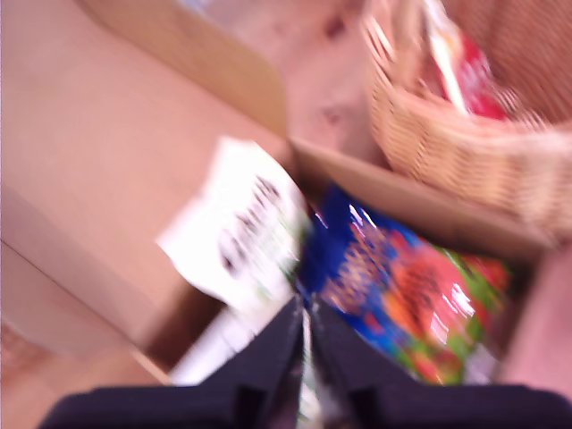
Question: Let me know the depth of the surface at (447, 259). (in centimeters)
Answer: Its depth is about 28.0cm.

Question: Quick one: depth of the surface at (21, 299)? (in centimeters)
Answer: That's 23.6cm.

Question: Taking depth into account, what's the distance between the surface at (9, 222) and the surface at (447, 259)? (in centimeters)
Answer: roughly 31.2cm

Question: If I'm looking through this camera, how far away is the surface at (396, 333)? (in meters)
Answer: Somewhere near 0.278m.

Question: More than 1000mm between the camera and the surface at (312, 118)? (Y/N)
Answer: N

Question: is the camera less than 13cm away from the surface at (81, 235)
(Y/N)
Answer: N

